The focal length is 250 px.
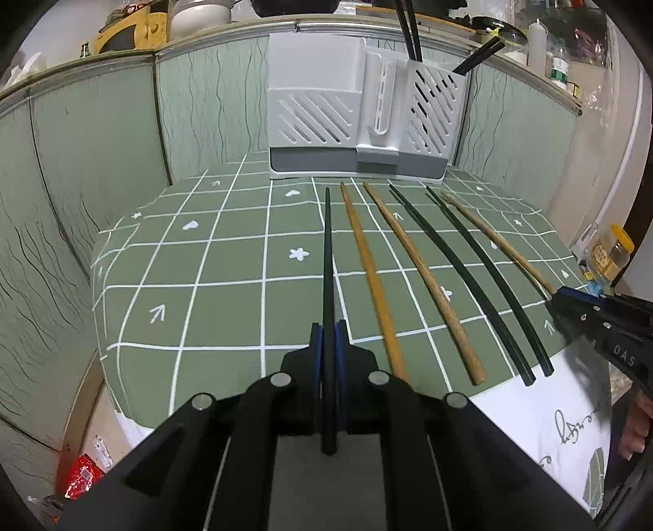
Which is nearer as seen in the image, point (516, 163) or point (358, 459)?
point (358, 459)

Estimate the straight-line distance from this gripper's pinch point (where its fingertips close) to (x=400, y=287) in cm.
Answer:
6.5

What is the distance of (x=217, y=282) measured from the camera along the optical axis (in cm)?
16.0

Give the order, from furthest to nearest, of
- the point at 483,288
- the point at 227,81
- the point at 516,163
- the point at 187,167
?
1. the point at 187,167
2. the point at 516,163
3. the point at 227,81
4. the point at 483,288

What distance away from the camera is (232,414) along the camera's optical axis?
0.06m

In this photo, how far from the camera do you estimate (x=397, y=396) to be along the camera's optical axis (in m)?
0.06

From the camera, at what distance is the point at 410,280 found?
170 mm

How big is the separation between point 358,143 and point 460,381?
0.27 meters

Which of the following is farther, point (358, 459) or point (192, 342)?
point (192, 342)

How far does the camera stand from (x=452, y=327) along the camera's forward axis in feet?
0.46

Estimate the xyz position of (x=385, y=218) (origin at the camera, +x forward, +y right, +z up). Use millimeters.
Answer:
(228, 55, 48)

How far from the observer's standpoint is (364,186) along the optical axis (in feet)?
0.91

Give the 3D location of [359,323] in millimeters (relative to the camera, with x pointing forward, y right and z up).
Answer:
(143, 19, -31)

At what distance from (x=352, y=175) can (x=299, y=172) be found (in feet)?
0.21

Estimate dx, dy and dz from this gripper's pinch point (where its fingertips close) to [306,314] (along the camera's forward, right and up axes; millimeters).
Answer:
(15, -11, 9)

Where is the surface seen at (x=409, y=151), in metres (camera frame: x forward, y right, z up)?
(0.279, 0.104, 0.150)

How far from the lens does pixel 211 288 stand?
0.15m

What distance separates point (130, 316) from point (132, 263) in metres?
0.06

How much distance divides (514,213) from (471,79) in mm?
436

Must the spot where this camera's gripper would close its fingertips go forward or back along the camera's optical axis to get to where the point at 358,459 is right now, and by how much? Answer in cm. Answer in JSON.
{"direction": "back", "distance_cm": 4.4}

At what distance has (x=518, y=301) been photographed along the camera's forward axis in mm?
160

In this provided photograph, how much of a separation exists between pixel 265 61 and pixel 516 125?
0.70 meters

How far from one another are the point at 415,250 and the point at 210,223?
0.591ft

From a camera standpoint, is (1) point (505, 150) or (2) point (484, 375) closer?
(2) point (484, 375)

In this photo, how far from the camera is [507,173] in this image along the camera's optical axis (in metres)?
0.56

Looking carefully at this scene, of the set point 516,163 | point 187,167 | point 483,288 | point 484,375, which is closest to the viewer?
point 484,375

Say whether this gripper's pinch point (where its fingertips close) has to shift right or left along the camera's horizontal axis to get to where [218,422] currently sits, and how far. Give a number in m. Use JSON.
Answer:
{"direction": "left", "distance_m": 0.030}
